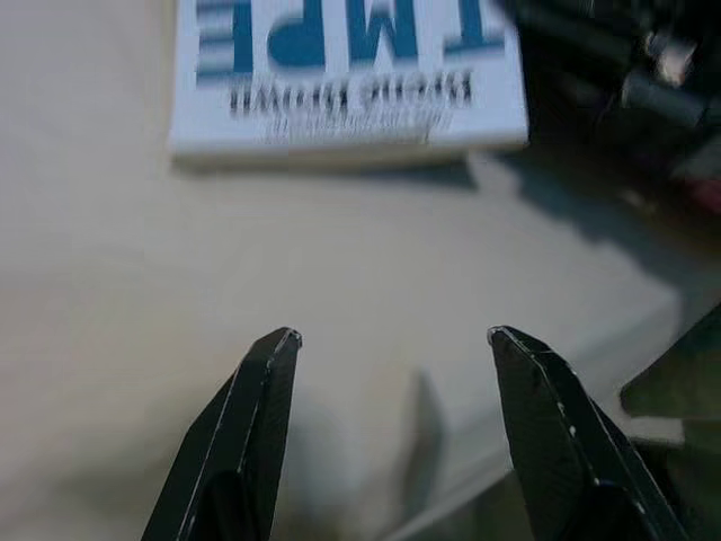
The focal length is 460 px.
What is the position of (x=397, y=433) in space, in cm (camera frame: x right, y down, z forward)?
(1.1, 5.2, 14.4)

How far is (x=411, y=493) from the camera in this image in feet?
0.470

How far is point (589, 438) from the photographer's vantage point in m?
0.069

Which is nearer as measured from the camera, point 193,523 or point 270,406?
point 193,523

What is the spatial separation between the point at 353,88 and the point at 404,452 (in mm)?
125

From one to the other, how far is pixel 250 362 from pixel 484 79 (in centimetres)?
13.4

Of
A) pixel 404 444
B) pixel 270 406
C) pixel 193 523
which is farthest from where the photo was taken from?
pixel 404 444

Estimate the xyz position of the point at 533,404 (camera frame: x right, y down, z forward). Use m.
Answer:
(0.031, 0.025, 0.084)

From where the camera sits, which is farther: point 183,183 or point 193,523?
point 183,183

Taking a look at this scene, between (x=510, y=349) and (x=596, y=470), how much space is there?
3.5 centimetres

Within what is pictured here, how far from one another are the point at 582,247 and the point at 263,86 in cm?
14.7

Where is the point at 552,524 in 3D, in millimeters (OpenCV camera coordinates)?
(32, 42, 75)

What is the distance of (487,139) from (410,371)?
0.284 feet

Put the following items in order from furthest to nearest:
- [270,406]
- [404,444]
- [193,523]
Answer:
[404,444]
[270,406]
[193,523]

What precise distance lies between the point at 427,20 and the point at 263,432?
0.155 metres

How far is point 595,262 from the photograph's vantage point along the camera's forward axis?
19.7cm

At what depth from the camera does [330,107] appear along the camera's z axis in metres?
0.163

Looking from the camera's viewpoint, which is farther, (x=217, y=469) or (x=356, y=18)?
(x=356, y=18)

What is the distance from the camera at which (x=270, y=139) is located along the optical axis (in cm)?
16.1

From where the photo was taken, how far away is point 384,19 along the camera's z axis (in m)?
0.168

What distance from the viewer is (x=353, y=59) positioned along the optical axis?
166mm

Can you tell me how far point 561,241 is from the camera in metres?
0.195

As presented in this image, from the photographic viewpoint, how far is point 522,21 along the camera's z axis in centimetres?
16.5
